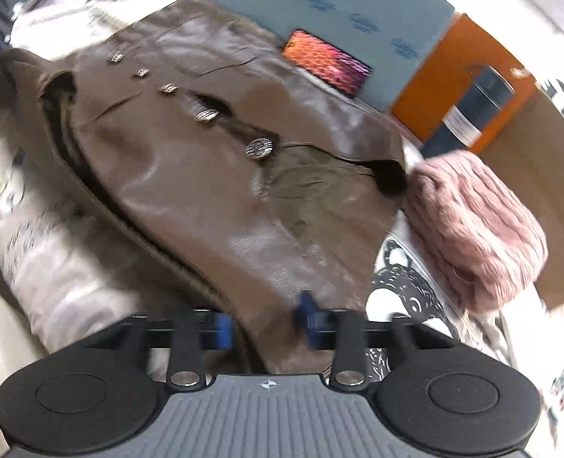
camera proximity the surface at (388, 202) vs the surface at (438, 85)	The surface at (388, 202)
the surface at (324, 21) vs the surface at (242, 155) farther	The surface at (324, 21)
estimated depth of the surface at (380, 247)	251 millimeters
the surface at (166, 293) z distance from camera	137 millimeters
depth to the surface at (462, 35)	345 millimeters
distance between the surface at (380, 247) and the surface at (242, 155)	151 millimeters
